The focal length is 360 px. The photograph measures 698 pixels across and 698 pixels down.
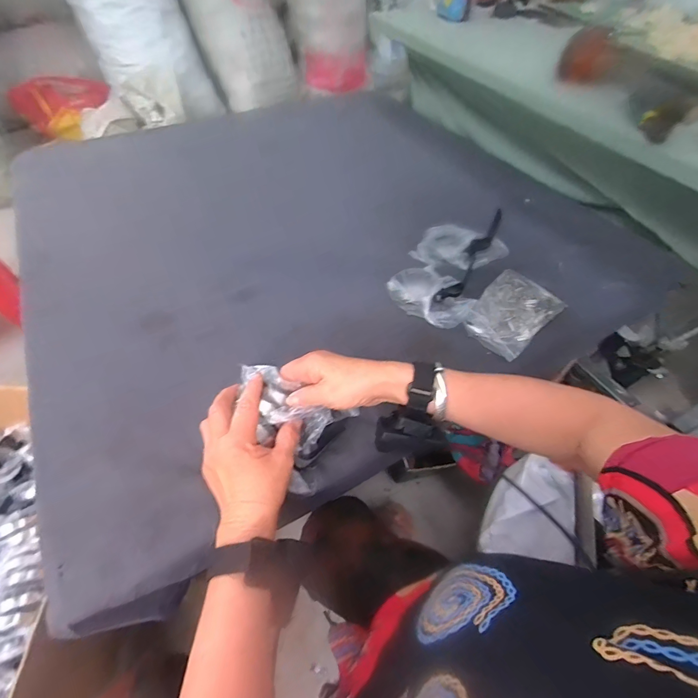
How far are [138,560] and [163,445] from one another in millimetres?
117

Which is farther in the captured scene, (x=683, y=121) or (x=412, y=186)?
(x=412, y=186)

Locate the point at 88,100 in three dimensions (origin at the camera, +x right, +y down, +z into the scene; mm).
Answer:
(-1324, -1261, 1844)

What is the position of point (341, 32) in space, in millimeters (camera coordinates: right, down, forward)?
(-37, -1619, 1856)

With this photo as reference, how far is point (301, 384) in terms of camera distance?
38.9 cm

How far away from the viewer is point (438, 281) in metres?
0.549

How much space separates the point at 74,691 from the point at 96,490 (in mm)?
286

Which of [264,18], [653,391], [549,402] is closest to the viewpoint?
[549,402]

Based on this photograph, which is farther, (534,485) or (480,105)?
(480,105)

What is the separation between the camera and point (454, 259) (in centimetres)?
56.9

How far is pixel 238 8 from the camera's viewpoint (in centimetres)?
165.1

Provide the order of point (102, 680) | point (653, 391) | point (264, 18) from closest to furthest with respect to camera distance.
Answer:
point (102, 680), point (653, 391), point (264, 18)

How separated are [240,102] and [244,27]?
30.5 cm

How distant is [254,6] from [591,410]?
2188 mm

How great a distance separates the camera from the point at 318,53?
194.5 cm

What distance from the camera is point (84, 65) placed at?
1.790 metres

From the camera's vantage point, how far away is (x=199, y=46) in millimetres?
1850

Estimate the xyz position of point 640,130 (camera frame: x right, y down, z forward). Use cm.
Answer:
(42.7, -31.9, 53.2)

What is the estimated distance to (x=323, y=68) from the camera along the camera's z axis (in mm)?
1984

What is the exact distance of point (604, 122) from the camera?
58.7cm

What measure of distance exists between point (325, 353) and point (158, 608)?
13.80 inches

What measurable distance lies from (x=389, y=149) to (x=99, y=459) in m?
0.848

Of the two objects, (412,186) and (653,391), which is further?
(653,391)
